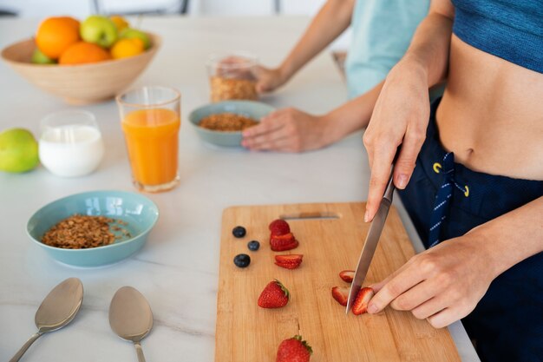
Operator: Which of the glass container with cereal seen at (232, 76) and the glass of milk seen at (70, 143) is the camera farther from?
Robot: the glass container with cereal
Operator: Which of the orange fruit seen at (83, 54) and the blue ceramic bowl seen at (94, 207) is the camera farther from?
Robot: the orange fruit
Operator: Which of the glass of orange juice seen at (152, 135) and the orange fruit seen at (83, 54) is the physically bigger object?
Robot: the glass of orange juice
